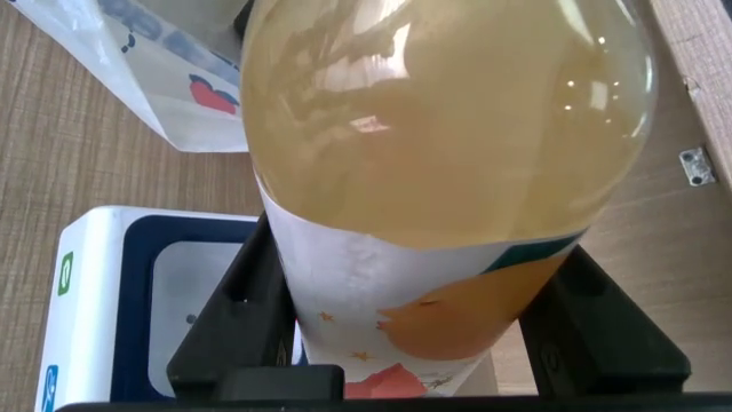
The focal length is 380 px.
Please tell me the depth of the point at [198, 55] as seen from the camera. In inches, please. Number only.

8.6

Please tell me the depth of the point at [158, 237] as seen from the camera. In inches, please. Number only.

7.4

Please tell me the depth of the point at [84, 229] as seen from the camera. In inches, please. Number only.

6.8

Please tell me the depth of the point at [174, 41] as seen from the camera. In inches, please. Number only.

8.2

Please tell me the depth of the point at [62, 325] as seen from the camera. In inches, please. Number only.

6.3

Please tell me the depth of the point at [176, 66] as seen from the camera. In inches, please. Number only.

8.0

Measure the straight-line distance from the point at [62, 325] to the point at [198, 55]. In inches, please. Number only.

6.2

